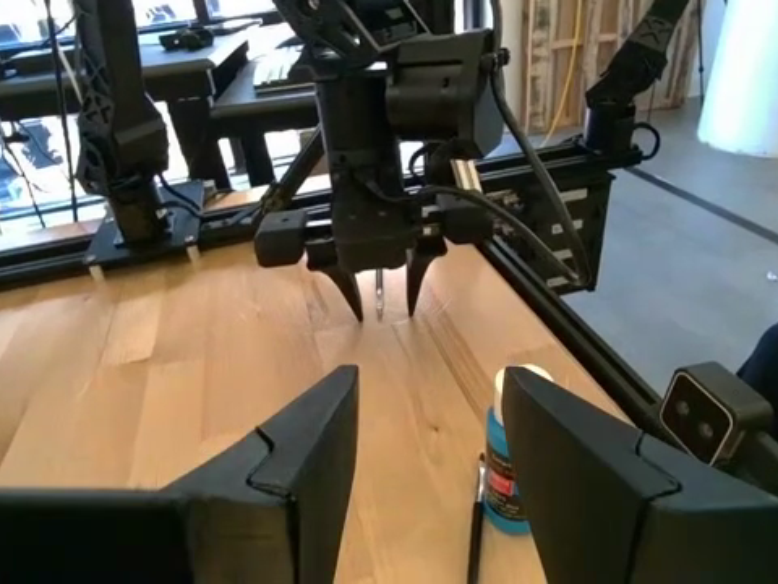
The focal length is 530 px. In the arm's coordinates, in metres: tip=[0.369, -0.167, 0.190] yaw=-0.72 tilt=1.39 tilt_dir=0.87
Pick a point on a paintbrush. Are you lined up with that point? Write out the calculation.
Paintbrush: at (475, 536)
Where the gripper would land, going straight down: below the picture
Offset right in the picture ≈ 0.027 m
Offset up in the picture ≈ 0.097 m
Picture right, in the arm's axes = (cos(yaw), sin(yaw)) = (cos(-0.72), sin(-0.72)) = (0.752, -0.659)
Picture up, in the arm's axes = (-sin(yaw), cos(yaw)) = (0.659, 0.752)
Move = offset right * picture right + offset up * picture up = 0.027 * (0.752, -0.659) + 0.097 * (0.659, 0.752) = (0.084, 0.055) m
Goal = tip + move = (0.369, -0.167) + (0.084, 0.055) = (0.453, -0.112) m
Length of the move = sqrt(0.084^2 + 0.055^2) = 0.100 m
Lined up (within 0.02 m)? 0.100 >= 0.02, so no
